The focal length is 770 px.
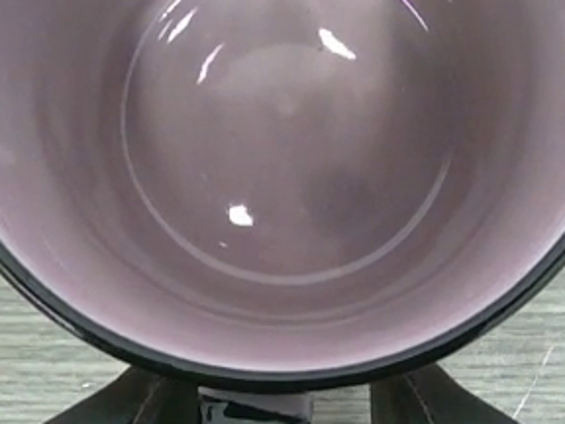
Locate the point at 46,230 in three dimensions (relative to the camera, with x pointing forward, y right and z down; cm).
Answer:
(9.9, -3.0, 0.2)

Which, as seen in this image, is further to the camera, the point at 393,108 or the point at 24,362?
the point at 24,362

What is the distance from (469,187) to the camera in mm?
131

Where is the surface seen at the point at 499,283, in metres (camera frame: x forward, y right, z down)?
(0.087, 0.025, 0.008)

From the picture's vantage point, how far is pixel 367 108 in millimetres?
151

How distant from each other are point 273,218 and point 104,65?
4.3 centimetres

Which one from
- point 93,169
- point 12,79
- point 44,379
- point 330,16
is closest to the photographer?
point 12,79

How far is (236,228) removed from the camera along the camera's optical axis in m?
0.151

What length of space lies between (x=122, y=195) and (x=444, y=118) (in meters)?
0.061

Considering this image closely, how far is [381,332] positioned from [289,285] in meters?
0.056

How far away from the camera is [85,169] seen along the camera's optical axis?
124 mm

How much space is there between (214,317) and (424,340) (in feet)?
0.134

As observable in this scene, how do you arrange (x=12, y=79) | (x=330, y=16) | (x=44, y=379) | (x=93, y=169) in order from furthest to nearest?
(x=44, y=379) > (x=330, y=16) > (x=93, y=169) > (x=12, y=79)

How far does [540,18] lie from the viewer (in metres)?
0.107

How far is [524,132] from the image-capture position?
0.112 m

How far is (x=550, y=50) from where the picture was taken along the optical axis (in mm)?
105

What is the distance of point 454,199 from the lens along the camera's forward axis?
138mm

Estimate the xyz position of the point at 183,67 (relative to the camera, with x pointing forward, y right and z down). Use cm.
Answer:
(14.8, -1.9, -2.7)

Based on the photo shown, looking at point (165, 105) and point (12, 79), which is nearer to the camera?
point (12, 79)

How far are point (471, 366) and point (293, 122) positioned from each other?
0.074m

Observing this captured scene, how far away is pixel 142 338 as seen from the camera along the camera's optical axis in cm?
8.7

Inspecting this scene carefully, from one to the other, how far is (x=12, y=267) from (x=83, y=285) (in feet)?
0.034
